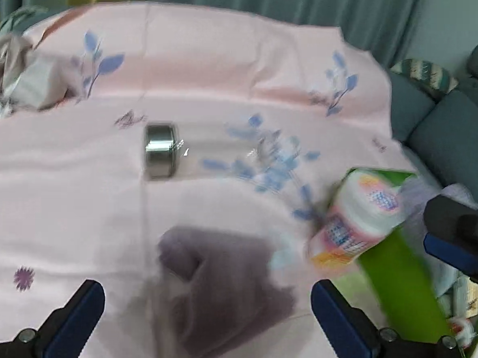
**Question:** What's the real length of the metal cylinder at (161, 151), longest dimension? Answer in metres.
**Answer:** 0.06 metres

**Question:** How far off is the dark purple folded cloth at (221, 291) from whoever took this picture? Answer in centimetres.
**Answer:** 18 centimetres

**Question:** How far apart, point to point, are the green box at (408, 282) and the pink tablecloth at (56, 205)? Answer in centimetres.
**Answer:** 38 centimetres

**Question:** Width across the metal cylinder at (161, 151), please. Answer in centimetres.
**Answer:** 3 centimetres

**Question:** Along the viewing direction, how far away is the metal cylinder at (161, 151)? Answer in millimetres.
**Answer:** 256 millimetres

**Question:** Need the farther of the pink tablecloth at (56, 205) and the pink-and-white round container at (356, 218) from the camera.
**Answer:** The pink tablecloth

